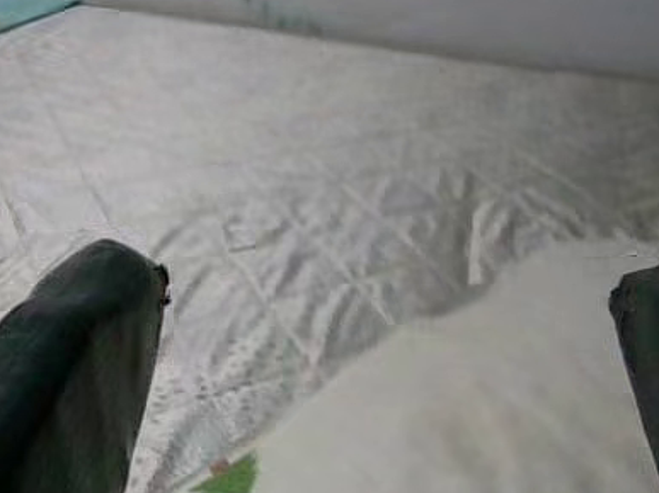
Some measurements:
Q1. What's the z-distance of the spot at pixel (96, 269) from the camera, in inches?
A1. approx. 3.3 in

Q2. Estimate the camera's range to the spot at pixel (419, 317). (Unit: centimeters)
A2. approx. 68.5 cm

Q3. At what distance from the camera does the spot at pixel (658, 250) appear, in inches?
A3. approx. 21.8 in

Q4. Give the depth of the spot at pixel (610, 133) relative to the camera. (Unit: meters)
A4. approx. 1.034 m

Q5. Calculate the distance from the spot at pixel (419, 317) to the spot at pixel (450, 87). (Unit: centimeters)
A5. approx. 59.6 cm

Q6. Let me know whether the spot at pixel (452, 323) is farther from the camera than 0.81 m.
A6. no

